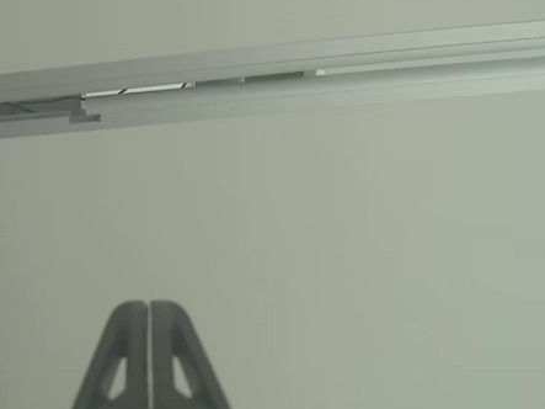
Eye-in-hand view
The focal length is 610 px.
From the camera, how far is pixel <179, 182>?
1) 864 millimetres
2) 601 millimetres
2)

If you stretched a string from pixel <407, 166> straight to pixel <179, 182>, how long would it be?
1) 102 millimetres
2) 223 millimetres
2)

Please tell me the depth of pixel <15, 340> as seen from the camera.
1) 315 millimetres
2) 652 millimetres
2)

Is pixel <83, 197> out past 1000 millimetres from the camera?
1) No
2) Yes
1)

